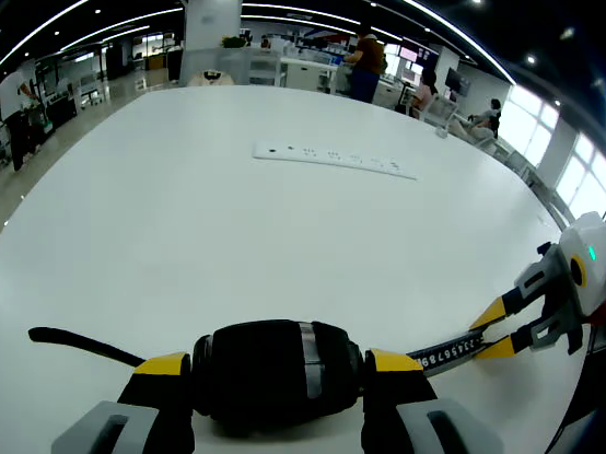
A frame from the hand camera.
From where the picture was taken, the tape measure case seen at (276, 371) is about 2.7 in away.
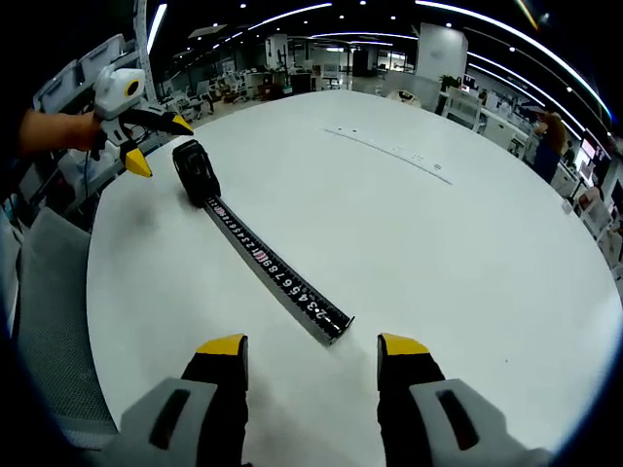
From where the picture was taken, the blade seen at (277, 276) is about 6.9 in away.
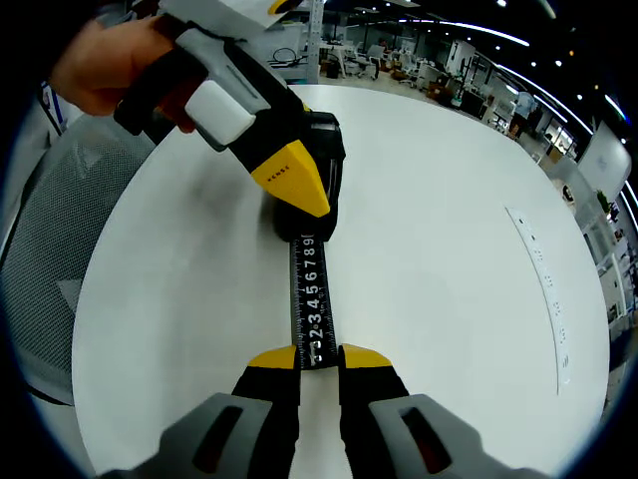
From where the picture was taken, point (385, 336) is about 5.3 in away.
